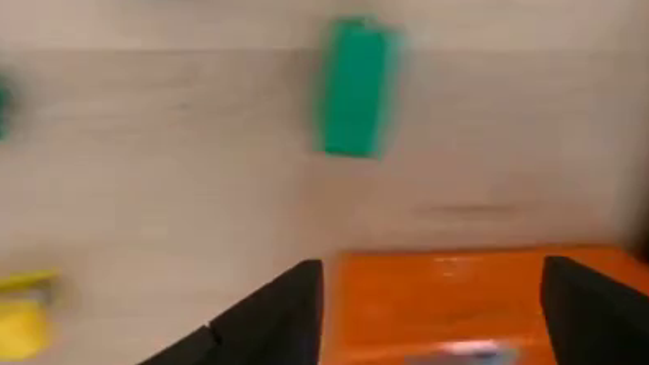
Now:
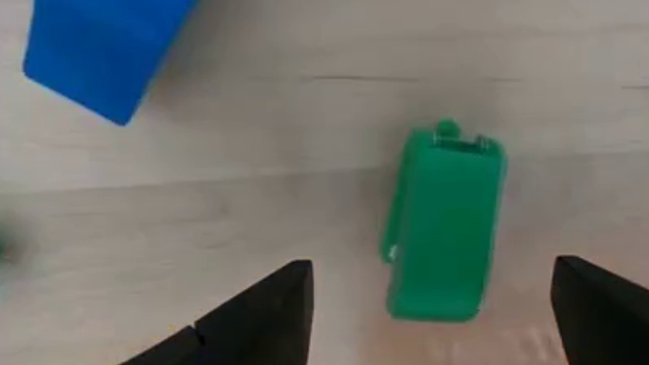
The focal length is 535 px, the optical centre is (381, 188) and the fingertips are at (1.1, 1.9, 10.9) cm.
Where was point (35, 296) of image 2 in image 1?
[35, 139]
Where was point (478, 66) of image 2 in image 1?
out of view
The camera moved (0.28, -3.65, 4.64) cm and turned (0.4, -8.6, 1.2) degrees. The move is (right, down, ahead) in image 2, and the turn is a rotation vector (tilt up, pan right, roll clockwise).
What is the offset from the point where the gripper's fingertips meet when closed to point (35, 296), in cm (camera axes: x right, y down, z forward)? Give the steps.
Same point in image 1: (35, 139)
Lens distortion: small
Corrected for the turn = (35, 139) rotated by (-0.4, 8.6, -1.2) degrees = (139, 152)
Disparity in y = 152 - 296 = -144 px
Pixels from centre = 152 - 188 = -36 px
Depth = (focal length · move down - pixels from centre · move ahead) / disparity = (535 · (-3.65) - (-36) · 4.64) / (-144) = (-1952.75 - (-167.04)) / (-144) = -1785.71 / (-144) = 12.4 cm
Right of the camera = (x - centre x) · depth / focal length = (35 - 381) · 12.4 / 535 = -8.0 cm
Down from the camera = (y - centre y) · depth / focal length = (296 - 188) · 12.4 / 535 = 2.5 cm
Offset = (right, down, depth) - fingertips = (-8.0, 2.5, 12.4) - (1.1, 1.9, 10.9) = (-9.1, 0.6, 1.5) cm
Between the fingers? no
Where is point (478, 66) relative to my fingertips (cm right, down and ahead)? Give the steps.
Same point in image 1: out of view, so can't triangulate
Depth by eye ≈ 10.6 cm
Right of the camera = (x - centre x) · depth / focal length = (478 - 381) · 10.6 / 535 = 1.9 cm
Down from the camera = (y - centre y) · depth / focal length = (66 - 188) · 10.6 / 535 = -2.4 cm
Offset = (right, down, depth) - fingertips = (1.9, -2.4, 10.6) - (1.1, 1.9, 10.9) = (0.8, -4.3, -0.3) cm
Between the fingers? no
